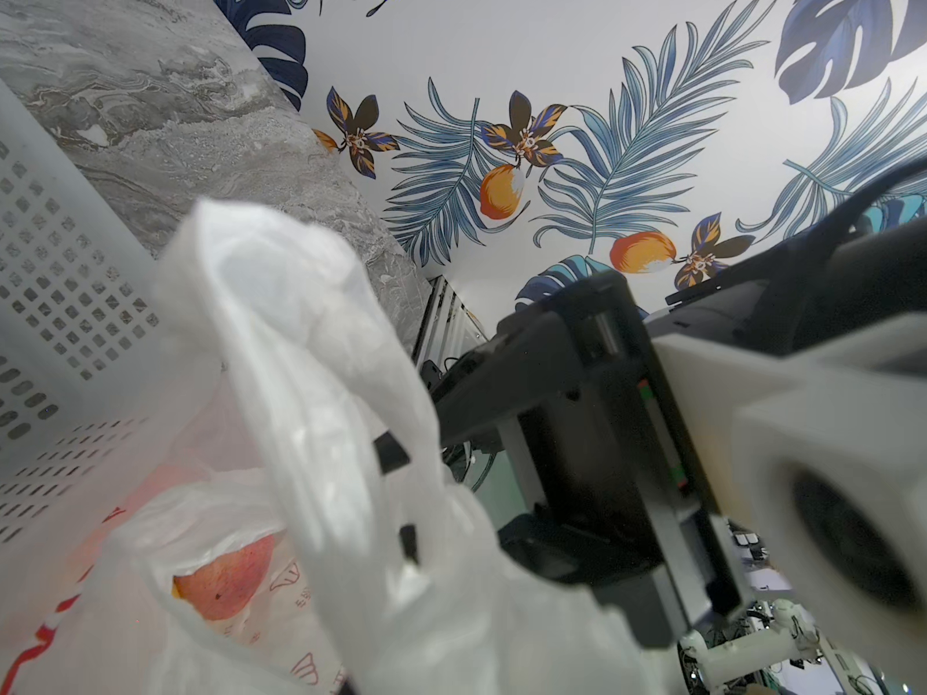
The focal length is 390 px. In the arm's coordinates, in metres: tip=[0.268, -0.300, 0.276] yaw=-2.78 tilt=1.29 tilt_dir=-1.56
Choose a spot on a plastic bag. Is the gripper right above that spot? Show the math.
Plastic bag: at (453, 624)
Where the gripper would land: (83, 609)
Offset right in the image ≈ -0.016 m (measured in the arm's xy plane; from this camera angle, the point appears right of the landing spot)
Offset up in the image ≈ -0.015 m
Image right, in the arm's axes = (cos(yaw), sin(yaw)) = (cos(-2.78), sin(-2.78)) = (-0.935, -0.354)
Image up, in the arm's axes = (-sin(yaw), cos(yaw)) = (0.354, -0.935)
Move = offset right × image right + offset up × image up = -0.016 × (-0.935, -0.354) + (-0.015) × (0.354, -0.935) = (0.010, 0.020) m
Target = tip + move = (0.268, -0.300) + (0.010, 0.020) = (0.278, -0.280) m
Distance to move = √(0.010² + 0.020²) = 0.022 m
Lined up (within 0.02 m)? 0.022 ≥ 0.02, so no
